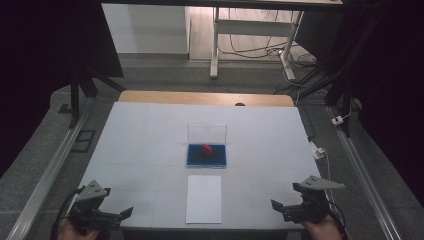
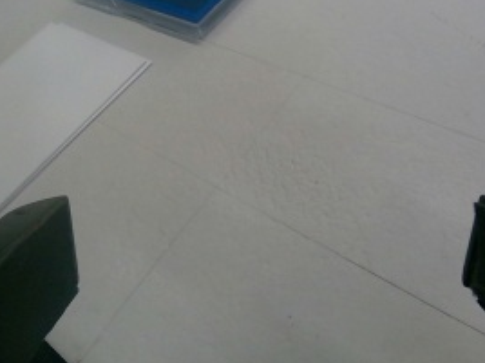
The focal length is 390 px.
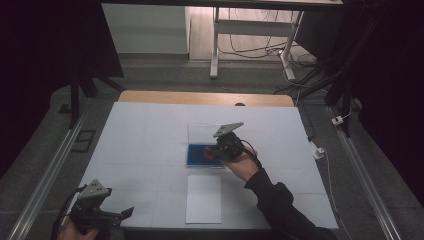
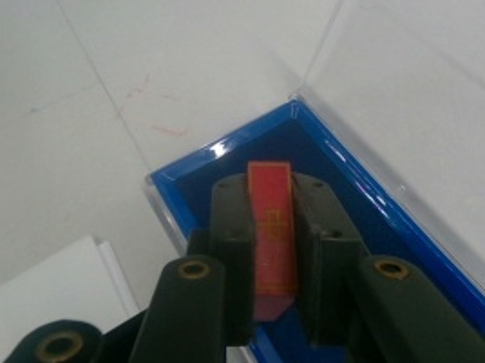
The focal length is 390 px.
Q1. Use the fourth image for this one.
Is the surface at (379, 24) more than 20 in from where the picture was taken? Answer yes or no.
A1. no

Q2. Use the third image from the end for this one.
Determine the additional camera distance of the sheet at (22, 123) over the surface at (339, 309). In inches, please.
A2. 3

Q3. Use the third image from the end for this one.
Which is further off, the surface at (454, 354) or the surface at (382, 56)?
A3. surface at (382, 56)

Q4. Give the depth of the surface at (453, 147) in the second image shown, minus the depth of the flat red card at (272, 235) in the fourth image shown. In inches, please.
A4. 4

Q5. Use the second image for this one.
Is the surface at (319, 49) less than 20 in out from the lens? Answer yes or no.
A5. yes

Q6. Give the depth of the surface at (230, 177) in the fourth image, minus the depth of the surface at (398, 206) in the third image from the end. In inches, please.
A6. -3

